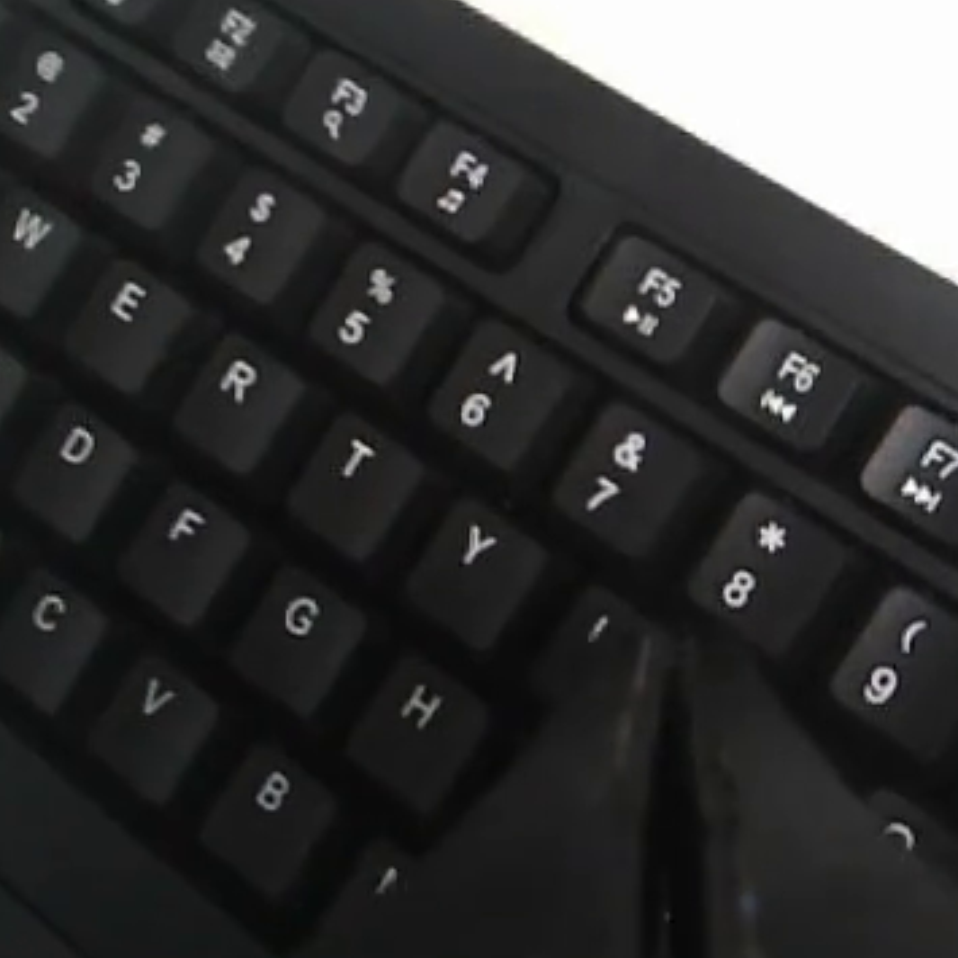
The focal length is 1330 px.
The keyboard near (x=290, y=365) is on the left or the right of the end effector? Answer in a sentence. Aligning the TCP with the keyboard near (x=290, y=365) requires a shift to the left.
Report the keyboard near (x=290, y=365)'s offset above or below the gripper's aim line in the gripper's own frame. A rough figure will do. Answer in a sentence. From the hand camera's perspective, the keyboard near (x=290, y=365) is offset from the gripper centerline by 2 cm up.
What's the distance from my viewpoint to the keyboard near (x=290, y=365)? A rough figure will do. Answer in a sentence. The camera is separated from the keyboard near (x=290, y=365) by 17 cm.
